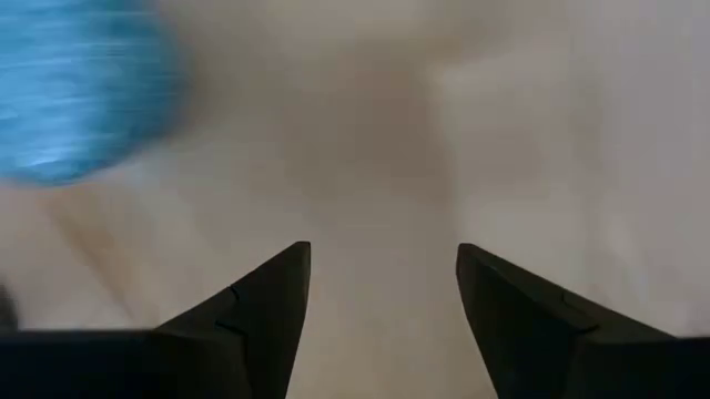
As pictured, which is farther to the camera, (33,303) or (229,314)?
(33,303)

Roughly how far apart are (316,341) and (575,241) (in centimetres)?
11.2

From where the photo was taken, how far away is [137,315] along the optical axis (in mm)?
159

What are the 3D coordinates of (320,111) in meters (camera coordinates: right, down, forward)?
(-0.011, -0.029, 0.119)

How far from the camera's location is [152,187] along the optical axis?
135mm

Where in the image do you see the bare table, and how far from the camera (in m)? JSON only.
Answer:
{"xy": [383, 249], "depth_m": 0.138}

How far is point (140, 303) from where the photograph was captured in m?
0.157

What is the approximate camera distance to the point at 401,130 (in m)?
0.120

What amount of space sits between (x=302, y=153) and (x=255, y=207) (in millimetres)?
28

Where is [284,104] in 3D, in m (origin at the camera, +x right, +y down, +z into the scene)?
(-0.023, -0.031, 0.119)

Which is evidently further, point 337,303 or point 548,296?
point 337,303

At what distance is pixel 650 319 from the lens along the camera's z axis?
0.142m

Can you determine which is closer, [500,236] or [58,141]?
[58,141]

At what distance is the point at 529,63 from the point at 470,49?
0.061 ft

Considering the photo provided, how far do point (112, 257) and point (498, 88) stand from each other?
0.529ft

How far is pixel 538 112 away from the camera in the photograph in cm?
11.5

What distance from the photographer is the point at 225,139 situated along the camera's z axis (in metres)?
0.125

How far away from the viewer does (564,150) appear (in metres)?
0.119
